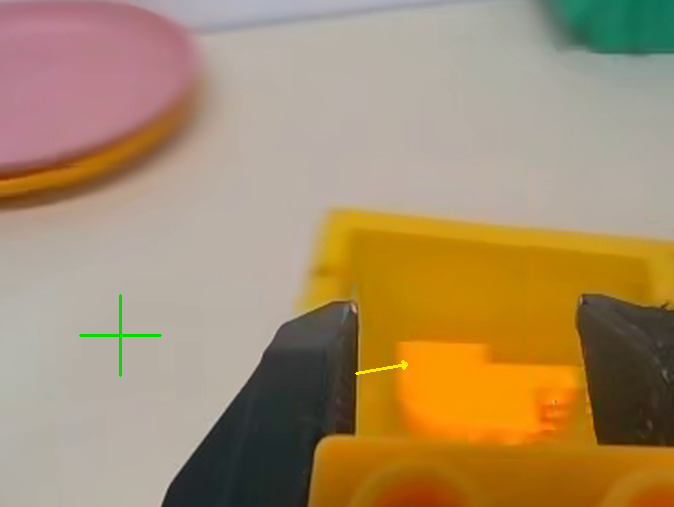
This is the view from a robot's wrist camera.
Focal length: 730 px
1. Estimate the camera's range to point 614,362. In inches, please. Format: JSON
{"estimate_in": 3.4}
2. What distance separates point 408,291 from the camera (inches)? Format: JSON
{"estimate_in": 11.0}
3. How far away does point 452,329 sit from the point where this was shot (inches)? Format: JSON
{"estimate_in": 11.2}
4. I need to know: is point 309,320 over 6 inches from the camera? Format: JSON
{"estimate": false}
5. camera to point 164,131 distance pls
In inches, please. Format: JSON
{"estimate_in": 17.4}
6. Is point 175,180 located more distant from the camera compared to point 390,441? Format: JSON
{"estimate": true}
